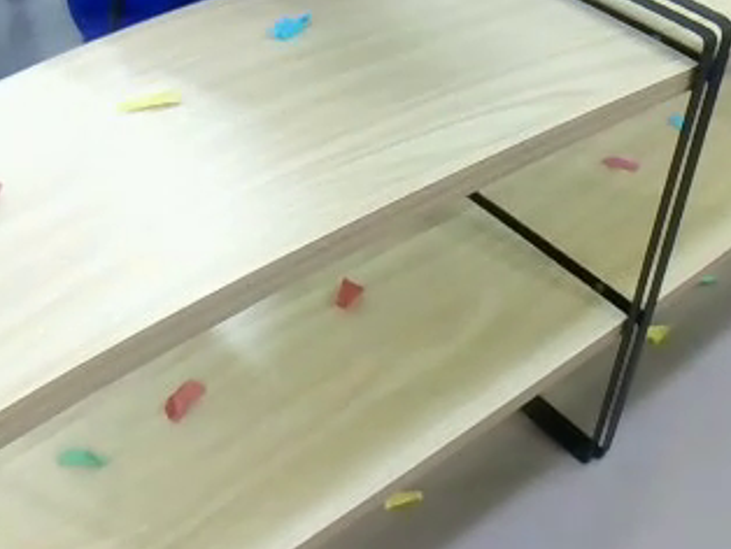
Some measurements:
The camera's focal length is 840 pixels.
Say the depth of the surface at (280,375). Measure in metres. approx. 0.479 metres
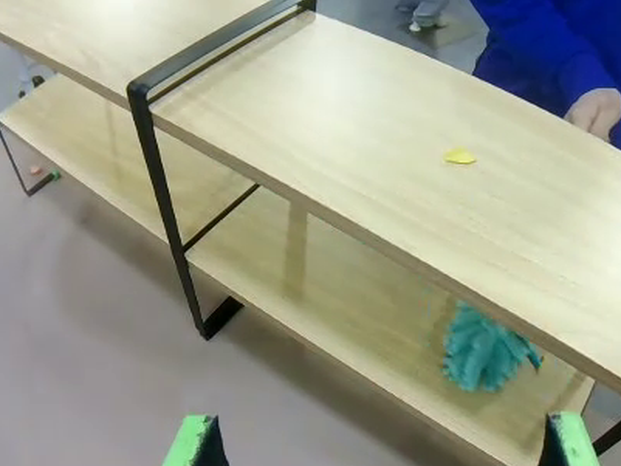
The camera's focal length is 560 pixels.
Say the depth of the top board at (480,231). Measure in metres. approx. 0.333 metres
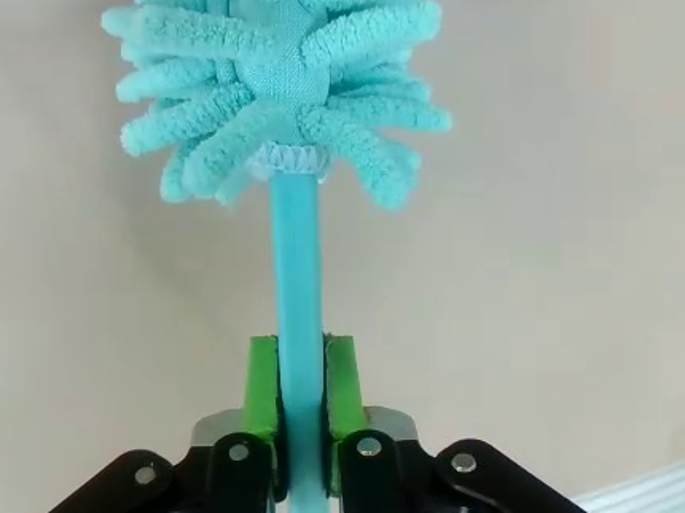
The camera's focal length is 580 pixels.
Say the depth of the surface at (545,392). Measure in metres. approx. 0.312 metres
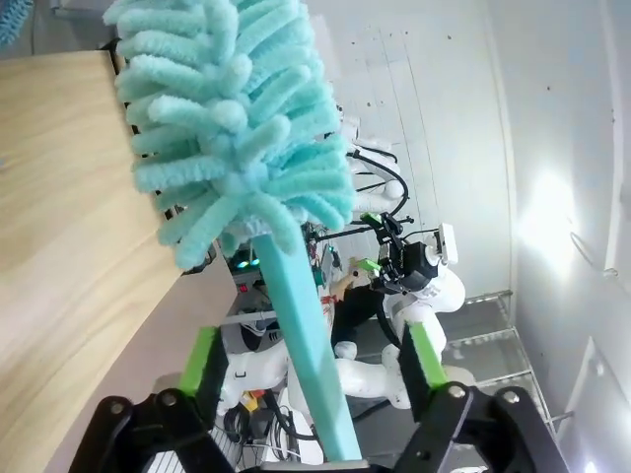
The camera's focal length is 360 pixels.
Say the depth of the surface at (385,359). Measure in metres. approx. 1.079 metres
